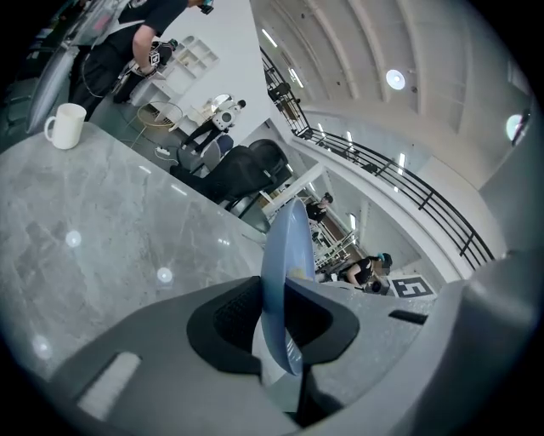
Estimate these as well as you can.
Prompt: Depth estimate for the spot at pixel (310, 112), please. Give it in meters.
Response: About 4.99 metres

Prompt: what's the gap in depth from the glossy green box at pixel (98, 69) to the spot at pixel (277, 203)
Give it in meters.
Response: Not in frame

